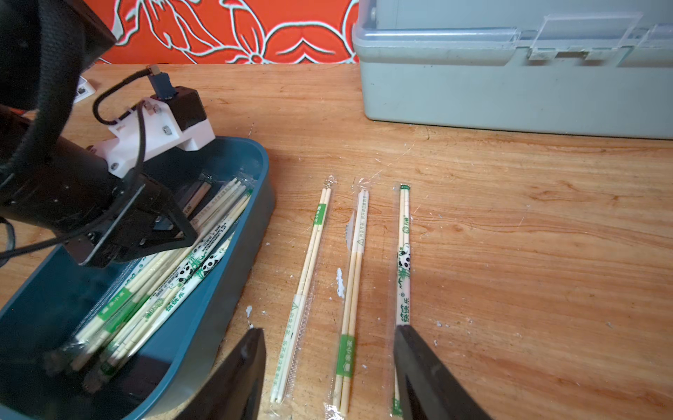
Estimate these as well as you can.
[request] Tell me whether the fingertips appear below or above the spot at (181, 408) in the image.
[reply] In the image, the fingertips are above the spot at (181, 408).
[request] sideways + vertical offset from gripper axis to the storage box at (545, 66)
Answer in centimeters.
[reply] Shift 21.5 cm right and 9.9 cm up.
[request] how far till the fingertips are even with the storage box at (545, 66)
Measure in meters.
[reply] Around 0.209 m forward.
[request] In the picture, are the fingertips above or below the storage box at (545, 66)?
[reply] The fingertips appear below the storage box at (545, 66) in the picture.
